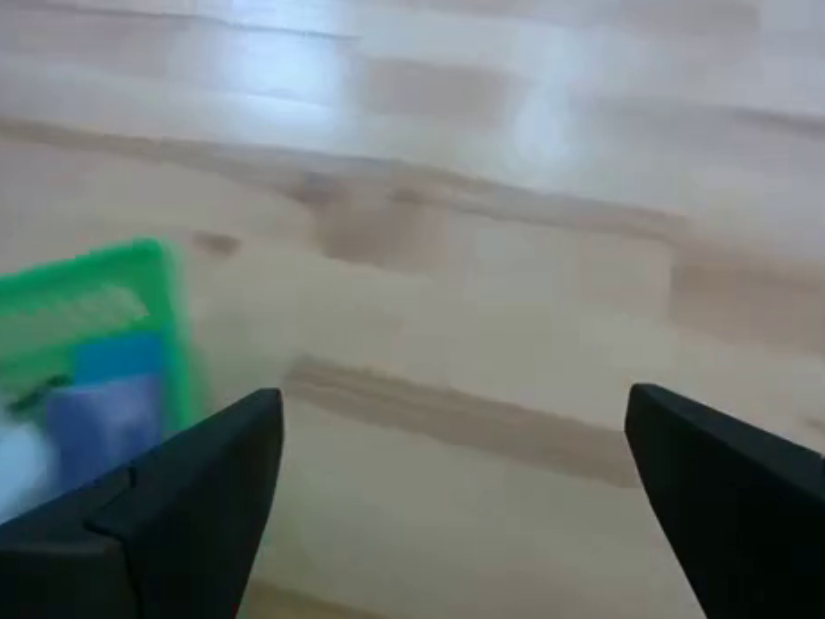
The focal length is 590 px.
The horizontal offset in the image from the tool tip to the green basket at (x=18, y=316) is 131 mm left.
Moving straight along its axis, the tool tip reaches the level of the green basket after 68 mm.
